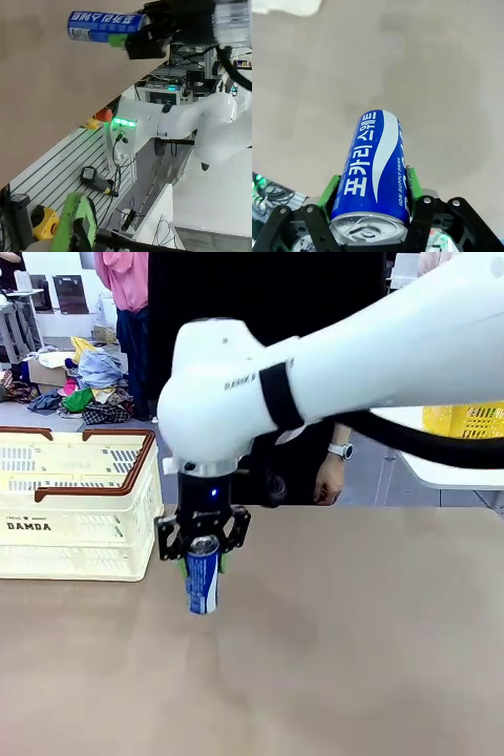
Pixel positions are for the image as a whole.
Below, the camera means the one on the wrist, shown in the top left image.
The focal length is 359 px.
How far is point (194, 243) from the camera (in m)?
1.282
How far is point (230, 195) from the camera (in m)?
3.761
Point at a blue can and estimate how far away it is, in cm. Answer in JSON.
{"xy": [103, 25], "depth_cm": 56.0}
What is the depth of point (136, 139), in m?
1.172
